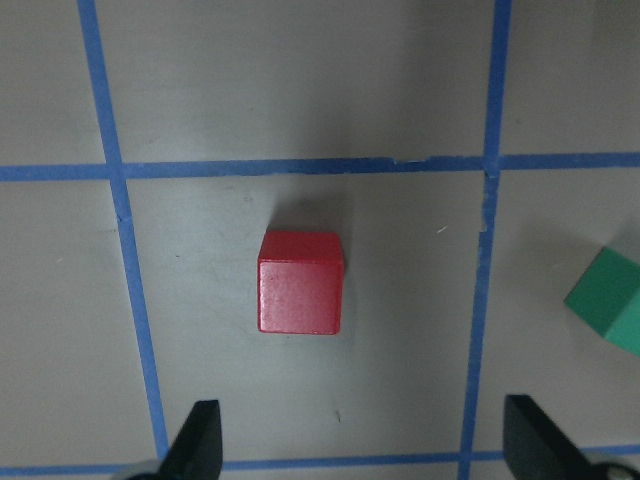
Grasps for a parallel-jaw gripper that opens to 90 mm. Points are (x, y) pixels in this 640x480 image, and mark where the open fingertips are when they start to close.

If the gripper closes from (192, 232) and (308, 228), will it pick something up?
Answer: No

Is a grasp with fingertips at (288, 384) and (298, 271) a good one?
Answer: No

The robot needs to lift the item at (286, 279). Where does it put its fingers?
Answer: [[243, 276], [355, 278]]

